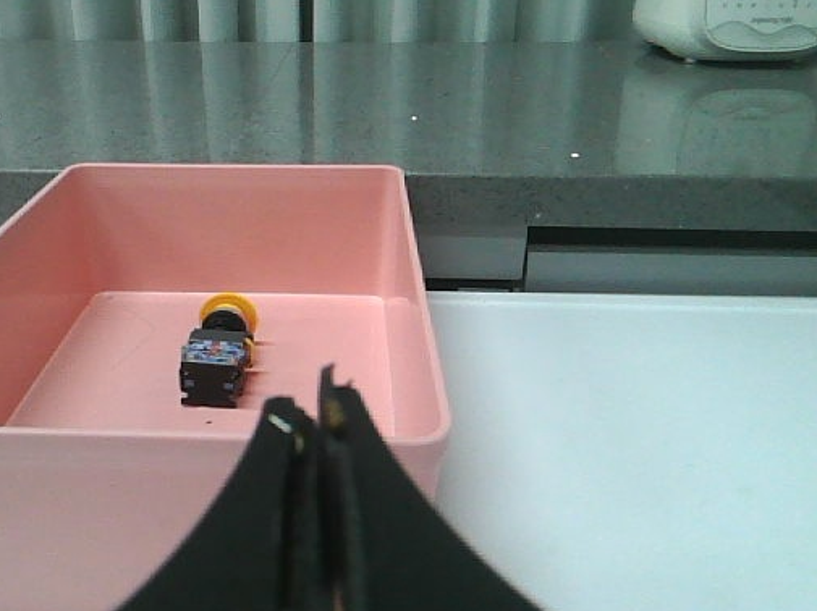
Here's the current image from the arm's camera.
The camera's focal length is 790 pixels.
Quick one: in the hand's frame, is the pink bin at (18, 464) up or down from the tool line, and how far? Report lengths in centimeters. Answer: down: 10.6
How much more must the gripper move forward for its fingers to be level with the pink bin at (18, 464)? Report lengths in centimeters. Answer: 14.1
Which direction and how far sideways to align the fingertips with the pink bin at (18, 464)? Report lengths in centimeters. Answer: left: 10.4
